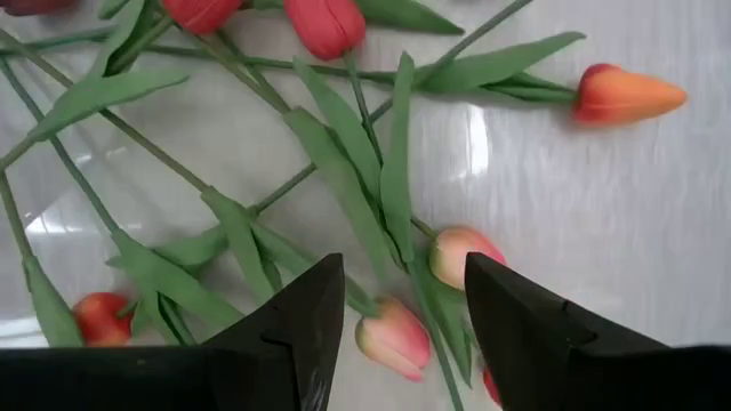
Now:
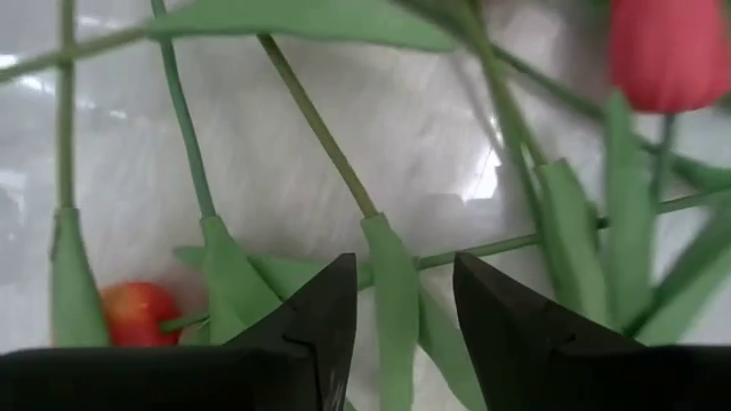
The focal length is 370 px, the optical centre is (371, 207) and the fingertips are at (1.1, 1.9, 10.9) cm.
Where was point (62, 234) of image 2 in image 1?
[30, 273]
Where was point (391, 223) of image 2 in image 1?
[219, 190]
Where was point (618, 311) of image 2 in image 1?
[364, 185]
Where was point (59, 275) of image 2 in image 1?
[38, 299]
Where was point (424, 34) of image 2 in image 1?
[174, 74]
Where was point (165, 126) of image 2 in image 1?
[73, 190]
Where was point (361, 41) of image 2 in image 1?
[151, 92]
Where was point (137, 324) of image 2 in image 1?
[99, 318]
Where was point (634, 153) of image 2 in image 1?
[326, 85]
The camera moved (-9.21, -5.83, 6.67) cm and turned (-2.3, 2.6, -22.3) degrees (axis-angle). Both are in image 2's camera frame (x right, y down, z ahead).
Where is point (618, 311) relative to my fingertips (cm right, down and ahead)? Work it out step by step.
In image 1: (364, 185)
Lens distortion: small
With the camera's turn undone = (364, 185) rotated by (2.3, -2.6, 22.3) degrees = (359, 166)
Disparity in x = 359 - 618 = -259 px
Pixels from centre = 359 - 371 = -12 px
Depth = (focal length * move right - pixels from centre * move ahead) / disparity = (370 * (-9.21) - (-12) * 6.67) / (-259) = (-3407.7 - (-80.04)) / (-259) = -3327.66 / (-259) = 12.8 cm
Right of the camera = (x - centre x) * depth / focal length = (618 - 371) * 12.8 / 370 = 8.5 cm
Down from the camera = (y - centre y) * depth / focal length = (311 - 207) * 12.8 / 370 = 3.6 cm
From the fingertips = (right, down, depth) - fingertips = (8.5, 3.6, 12.8) - (1.1, 1.9, 10.9) = (7.4, 1.7, 1.9) cm
If I closed now, would that point be between the fingertips? no
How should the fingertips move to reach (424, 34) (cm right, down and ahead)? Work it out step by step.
In image 1: (174, 74)
Lens distortion: small
With the camera's turn undone = (174, 74) rotated by (2.3, -2.6, 22.3) degrees = (220, -17)
Disparity in x = 220 - 424 = -204 px
Pixels from centre = 220 - 371 = -151 px
Depth = (focal length * move right - pixels from centre * move ahead) / disparity = (370 * (-9.21) - (-151) * 6.67) / (-204) = (-3407.7 - (-1007.17)) / (-204) = -2400.53 / (-204) = 11.8 cm
Right of the camera = (x - centre x) * depth / focal length = (424 - 371) * 11.8 / 370 = 1.7 cm
Down from the camera = (y - centre y) * depth / focal length = (34 - 207) * 11.8 / 370 = -5.5 cm
From the fingertips = (right, down, depth) - fingertips = (1.7, -5.5, 11.8) - (1.1, 1.9, 10.9) = (0.6, -7.4, 0.9) cm
If I closed now, would that point be between the fingertips? no
